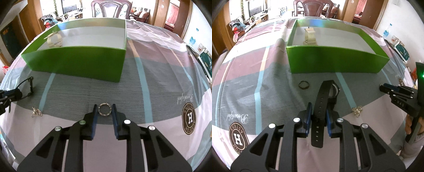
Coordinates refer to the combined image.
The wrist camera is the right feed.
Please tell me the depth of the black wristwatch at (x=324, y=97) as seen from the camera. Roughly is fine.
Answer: 4 inches
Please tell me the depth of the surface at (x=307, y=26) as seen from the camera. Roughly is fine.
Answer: 10 inches
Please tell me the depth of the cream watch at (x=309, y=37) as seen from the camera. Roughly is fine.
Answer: 7 inches
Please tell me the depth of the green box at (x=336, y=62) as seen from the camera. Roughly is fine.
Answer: 6 inches
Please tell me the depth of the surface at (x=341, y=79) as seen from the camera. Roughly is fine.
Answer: 7 inches
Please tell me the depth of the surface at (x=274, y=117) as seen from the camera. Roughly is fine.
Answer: 5 inches
